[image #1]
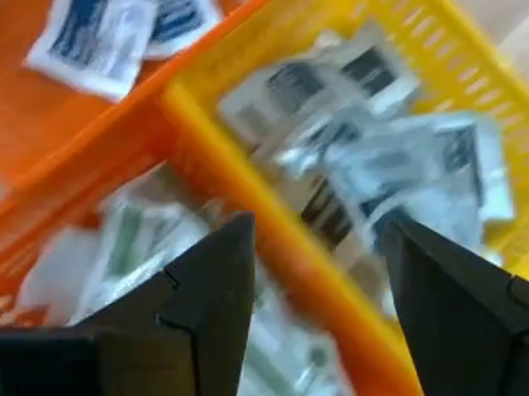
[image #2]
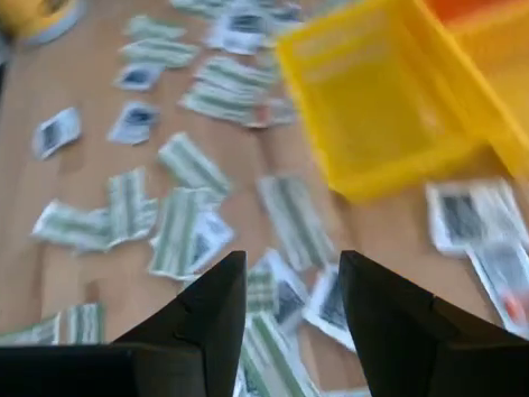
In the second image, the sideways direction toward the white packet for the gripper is left.
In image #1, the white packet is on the left.
